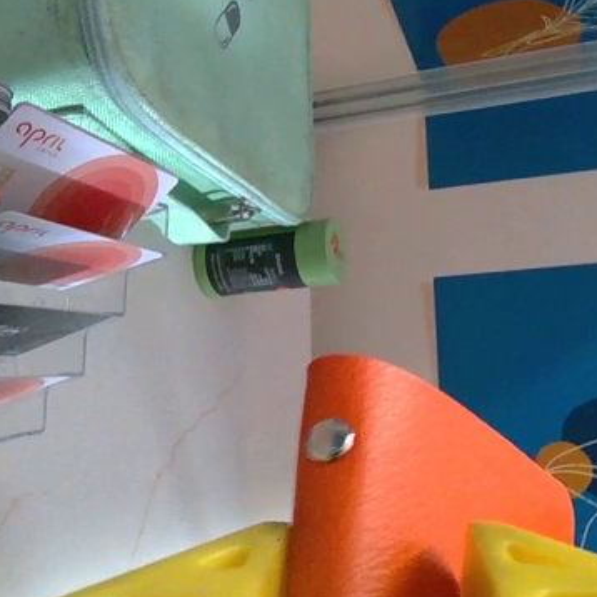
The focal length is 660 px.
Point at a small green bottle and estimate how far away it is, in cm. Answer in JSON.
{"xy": [260, 260], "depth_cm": 47.8}
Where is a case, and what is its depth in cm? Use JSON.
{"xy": [154, 27], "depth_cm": 30.5}
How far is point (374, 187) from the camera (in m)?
0.821
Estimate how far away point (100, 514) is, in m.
0.371
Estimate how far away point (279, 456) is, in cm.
61.7
